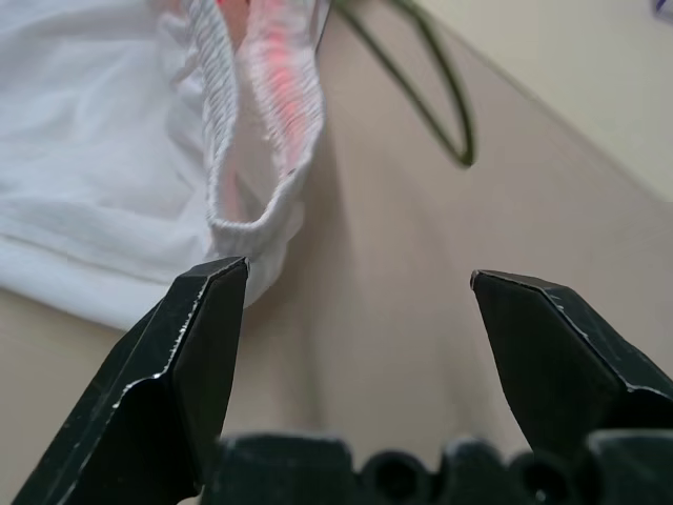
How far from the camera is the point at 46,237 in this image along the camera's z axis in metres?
0.19

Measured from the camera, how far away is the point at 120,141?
0.23 metres

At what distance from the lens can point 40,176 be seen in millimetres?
212

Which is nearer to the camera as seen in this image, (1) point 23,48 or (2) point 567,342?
(2) point 567,342

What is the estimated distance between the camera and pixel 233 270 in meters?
0.09

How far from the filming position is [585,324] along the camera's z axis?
0.07m

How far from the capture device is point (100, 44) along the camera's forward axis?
26.6 cm

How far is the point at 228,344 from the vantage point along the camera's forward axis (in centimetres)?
8.2

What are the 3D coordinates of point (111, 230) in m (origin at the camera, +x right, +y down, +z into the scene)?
(-0.105, -0.008, 0.200)

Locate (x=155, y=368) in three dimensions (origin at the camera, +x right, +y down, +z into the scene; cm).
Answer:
(-2.4, 1.6, 5.7)

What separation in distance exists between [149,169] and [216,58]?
0.10 meters

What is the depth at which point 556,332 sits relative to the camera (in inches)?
2.71

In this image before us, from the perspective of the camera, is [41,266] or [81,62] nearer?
[41,266]

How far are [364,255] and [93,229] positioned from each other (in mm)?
130

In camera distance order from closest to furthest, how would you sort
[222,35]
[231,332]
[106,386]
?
1. [106,386]
2. [231,332]
3. [222,35]

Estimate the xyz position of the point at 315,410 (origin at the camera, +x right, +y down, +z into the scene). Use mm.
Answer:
(-6, 67, 172)

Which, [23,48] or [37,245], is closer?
[37,245]

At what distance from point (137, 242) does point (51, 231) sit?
40 mm

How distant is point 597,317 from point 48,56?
1.041 ft

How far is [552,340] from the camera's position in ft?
0.23

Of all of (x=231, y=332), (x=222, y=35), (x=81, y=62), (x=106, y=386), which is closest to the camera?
(x=106, y=386)

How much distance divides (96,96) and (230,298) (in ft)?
0.73

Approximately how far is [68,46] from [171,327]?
28.2cm
